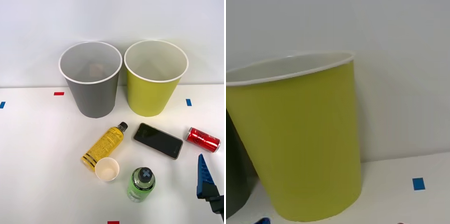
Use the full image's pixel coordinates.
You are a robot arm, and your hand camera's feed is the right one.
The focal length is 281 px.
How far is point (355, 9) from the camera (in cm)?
46.3
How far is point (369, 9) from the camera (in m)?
0.463
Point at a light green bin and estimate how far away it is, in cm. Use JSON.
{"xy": [298, 141], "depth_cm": 37.4}
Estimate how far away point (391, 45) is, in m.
0.488
